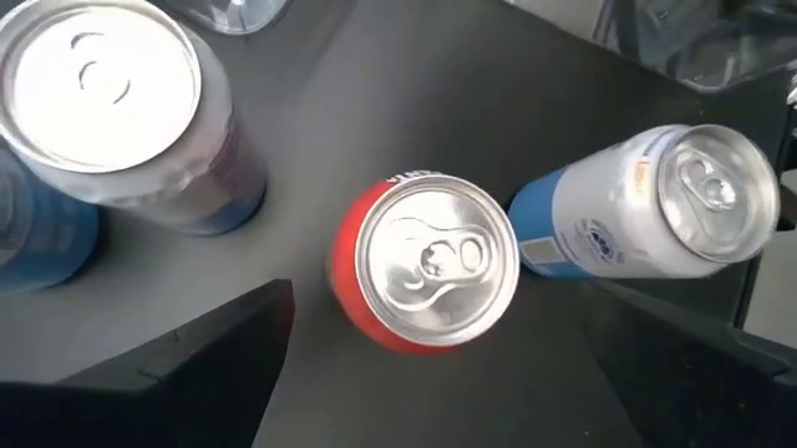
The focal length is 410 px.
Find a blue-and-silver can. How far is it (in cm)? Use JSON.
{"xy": [656, 210], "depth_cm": 14.9}
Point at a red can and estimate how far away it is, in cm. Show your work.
Location: (425, 259)
Opposite edges: (337, 299), (509, 224)
Apparent size = √((509 - 337)² + (299 - 224)²) = 188 px
Real size ≈ 5.9 cm
Depth = focal length × real size / apparent size = 410 × 5.9 / 188 = 12.9 cm
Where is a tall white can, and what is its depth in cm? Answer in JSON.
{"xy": [117, 120], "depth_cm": 10.8}
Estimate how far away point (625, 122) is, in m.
0.286
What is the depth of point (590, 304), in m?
0.096
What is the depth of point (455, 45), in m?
0.266
